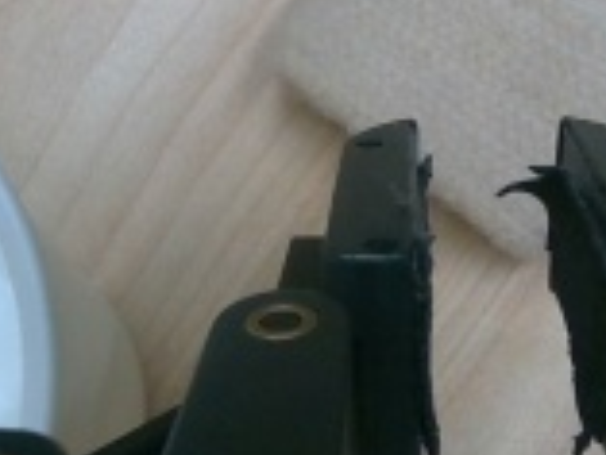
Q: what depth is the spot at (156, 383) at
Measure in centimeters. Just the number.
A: 17.0
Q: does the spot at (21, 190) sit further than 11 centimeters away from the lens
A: yes
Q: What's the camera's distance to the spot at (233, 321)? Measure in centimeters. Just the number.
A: 7.8
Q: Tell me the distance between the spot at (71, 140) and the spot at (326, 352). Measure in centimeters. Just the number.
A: 12.1
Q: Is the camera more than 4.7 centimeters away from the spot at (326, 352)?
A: yes
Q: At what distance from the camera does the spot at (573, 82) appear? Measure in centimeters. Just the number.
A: 16.5
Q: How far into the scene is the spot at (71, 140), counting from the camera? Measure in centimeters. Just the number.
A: 18.0
